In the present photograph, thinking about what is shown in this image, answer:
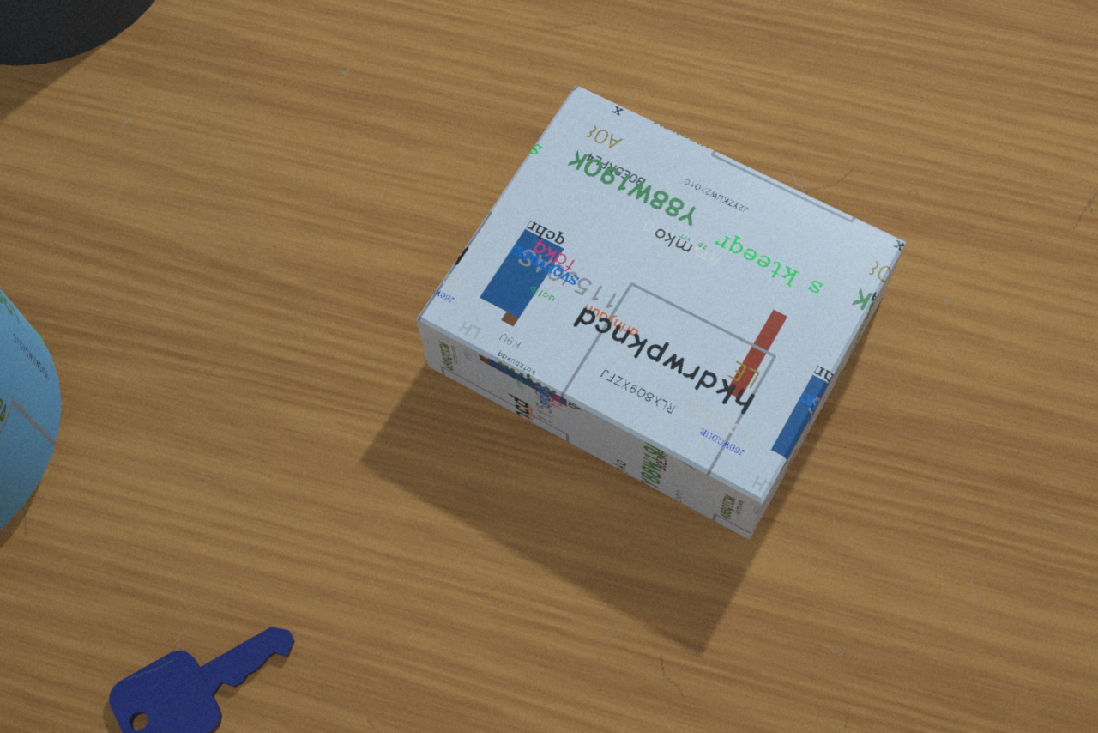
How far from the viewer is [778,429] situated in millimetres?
303

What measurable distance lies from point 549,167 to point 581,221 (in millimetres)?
16

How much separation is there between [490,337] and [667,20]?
11.6cm

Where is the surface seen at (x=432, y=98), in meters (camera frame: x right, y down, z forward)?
(-0.030, -0.069, 0.371)

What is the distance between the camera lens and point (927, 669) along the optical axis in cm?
31.0

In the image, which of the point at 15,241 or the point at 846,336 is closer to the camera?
the point at 846,336

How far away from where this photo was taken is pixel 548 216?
0.33m

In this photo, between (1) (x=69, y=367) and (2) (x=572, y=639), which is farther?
(1) (x=69, y=367)

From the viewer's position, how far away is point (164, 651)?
0.32 m

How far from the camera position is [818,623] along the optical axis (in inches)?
12.38

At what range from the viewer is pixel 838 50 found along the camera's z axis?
0.37m

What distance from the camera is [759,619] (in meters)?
0.32

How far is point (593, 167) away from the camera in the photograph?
330mm

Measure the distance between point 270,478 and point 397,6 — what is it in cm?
13.4

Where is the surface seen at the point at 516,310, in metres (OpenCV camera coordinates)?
(-0.007, -0.012, 0.316)

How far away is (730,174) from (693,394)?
0.06m

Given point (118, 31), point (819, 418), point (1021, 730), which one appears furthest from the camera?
point (118, 31)
